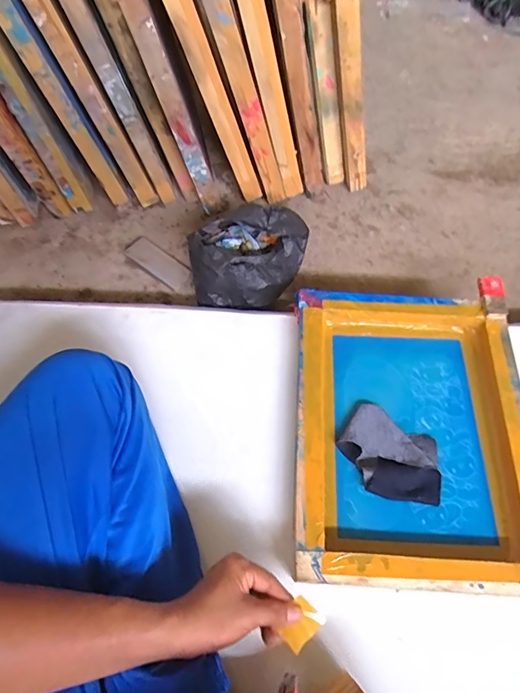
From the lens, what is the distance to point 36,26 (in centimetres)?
66.4

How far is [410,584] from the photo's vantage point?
529 mm

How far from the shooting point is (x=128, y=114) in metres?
0.794

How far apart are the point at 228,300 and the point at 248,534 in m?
0.385

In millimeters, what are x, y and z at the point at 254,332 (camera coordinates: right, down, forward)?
(-9, -23, 732)

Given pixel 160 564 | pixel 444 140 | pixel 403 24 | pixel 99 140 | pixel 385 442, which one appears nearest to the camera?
pixel 160 564

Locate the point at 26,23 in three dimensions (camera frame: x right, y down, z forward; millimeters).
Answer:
(-334, -462, 654)

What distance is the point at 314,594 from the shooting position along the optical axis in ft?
1.825

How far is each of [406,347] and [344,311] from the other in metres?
0.113

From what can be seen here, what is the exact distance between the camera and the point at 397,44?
123.1cm

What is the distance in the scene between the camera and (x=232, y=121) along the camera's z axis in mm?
805

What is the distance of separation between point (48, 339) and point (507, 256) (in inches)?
33.29

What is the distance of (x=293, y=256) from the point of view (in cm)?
80.6

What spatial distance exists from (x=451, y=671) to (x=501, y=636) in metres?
0.073

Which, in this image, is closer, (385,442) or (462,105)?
(385,442)

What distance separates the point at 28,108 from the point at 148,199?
0.249 m

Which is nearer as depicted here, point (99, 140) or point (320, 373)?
point (320, 373)

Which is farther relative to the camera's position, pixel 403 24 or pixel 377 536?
pixel 403 24

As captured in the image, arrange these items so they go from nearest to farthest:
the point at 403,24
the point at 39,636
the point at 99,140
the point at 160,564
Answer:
1. the point at 39,636
2. the point at 160,564
3. the point at 99,140
4. the point at 403,24

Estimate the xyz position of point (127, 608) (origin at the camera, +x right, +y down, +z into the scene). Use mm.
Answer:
(-122, 242, 424)

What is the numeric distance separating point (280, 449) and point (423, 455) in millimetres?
197

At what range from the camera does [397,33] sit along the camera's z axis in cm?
124.5

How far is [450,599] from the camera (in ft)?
1.828
